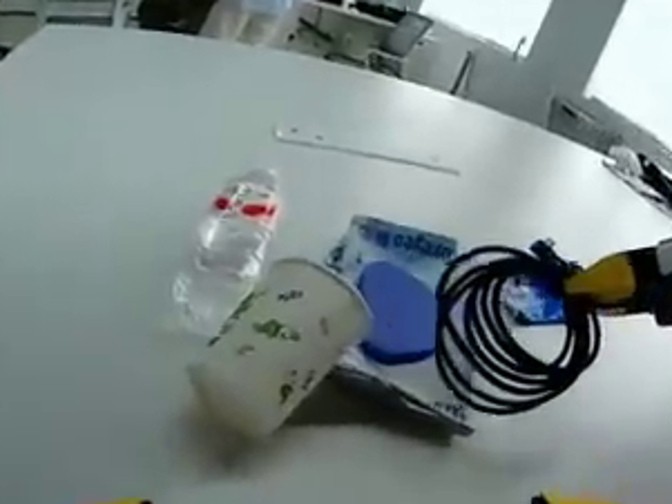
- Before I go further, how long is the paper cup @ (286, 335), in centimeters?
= 9.6
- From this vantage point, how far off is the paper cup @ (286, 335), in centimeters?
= 22.5
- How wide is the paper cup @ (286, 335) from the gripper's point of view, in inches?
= 2.2
